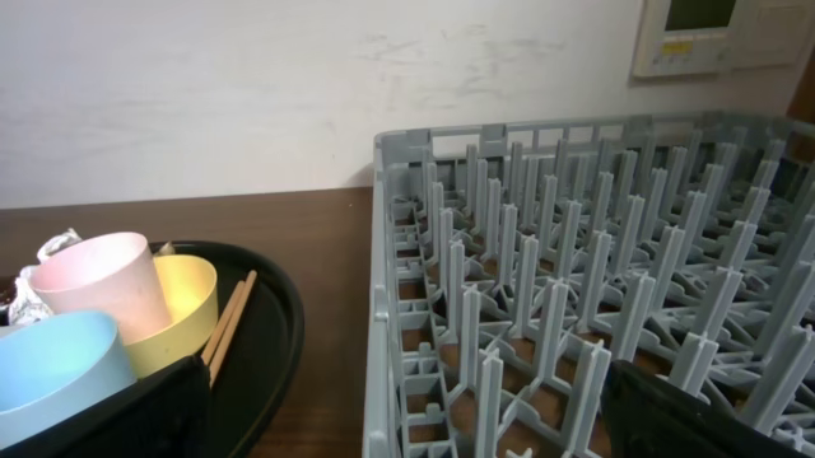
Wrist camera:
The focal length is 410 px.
Because of the bowl located at (64, 355), which side of the frame is the safe lane, right or left?
Answer:
right
If I poke the shallow black tray located at (259, 368) on its right side, will it slide toward the centre of the photo?
Answer:
no
